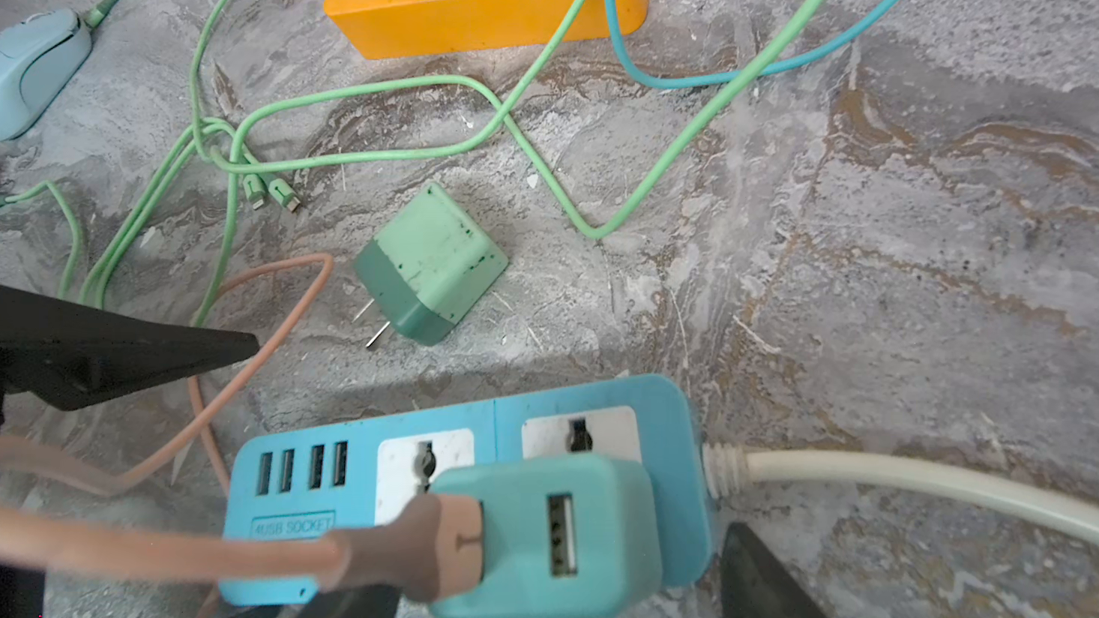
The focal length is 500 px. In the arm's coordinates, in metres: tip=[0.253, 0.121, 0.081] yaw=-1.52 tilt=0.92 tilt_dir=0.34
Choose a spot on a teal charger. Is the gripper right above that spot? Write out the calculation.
Teal charger: pixel (573, 541)
Where the gripper would land: (565, 554)
Gap right in the image ≈ 0.002 m
Gap up in the image ≈ 0.002 m
Image right, in the arm's axes = (cos(yaw), sin(yaw)) = (cos(-1.52), sin(-1.52)) = (0.051, -0.999)
Image up, in the arm's axes = (-sin(yaw), cos(yaw)) = (0.999, 0.051)
Move = gap right * image right + gap up * image up = 0.002 * (0.051, -0.999) + 0.002 * (0.999, 0.051) = (0.002, -0.002) m
New position = tip + move = (0.253, 0.121) + (0.002, -0.002) = (0.255, 0.119) m
Distance to move = sqrt(0.002^2 + (-0.002)^2) = 0.003 m
Lined up (within 0.02 m)? 0.003 < 0.02, so yes
